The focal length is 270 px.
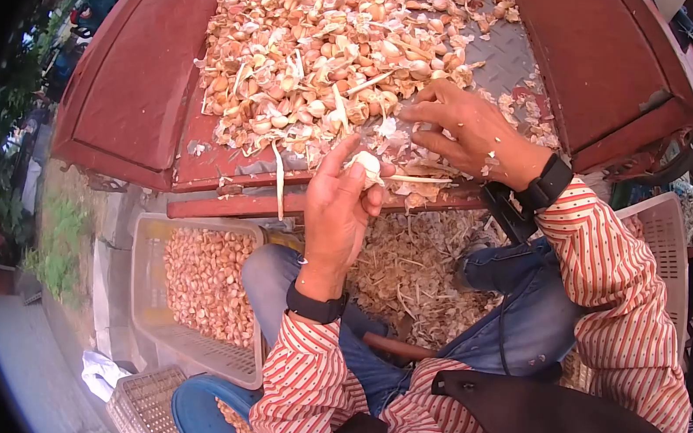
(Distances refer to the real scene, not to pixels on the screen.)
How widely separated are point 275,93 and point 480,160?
0.296 metres

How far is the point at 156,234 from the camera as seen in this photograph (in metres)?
0.784

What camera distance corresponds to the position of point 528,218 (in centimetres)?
21.1

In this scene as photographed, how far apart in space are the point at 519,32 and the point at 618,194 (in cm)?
70.6

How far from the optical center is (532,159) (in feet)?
0.609

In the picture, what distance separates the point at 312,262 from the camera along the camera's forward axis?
0.829 feet

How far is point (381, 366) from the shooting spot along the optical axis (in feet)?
1.271

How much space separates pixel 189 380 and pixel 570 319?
0.799 m

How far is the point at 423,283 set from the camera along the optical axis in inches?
24.50

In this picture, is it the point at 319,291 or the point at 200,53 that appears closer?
the point at 319,291

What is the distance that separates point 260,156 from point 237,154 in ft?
0.146

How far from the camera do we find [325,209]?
0.245m

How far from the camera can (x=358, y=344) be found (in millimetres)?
423

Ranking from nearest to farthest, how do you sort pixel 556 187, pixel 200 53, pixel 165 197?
pixel 556 187, pixel 200 53, pixel 165 197

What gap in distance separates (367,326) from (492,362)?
1.160ft

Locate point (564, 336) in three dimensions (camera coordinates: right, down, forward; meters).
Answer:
(0.263, 0.154, 0.226)

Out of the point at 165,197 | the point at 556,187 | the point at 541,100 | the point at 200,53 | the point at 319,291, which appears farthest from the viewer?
the point at 165,197

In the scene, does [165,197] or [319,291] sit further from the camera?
[165,197]

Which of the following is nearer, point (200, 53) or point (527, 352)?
point (527, 352)

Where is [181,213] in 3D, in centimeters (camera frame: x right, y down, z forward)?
(-27.9, -0.4, 39.0)

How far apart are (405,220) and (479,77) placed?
0.394 metres

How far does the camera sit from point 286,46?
379 mm

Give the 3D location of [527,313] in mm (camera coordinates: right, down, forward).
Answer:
(231, 129, 274)
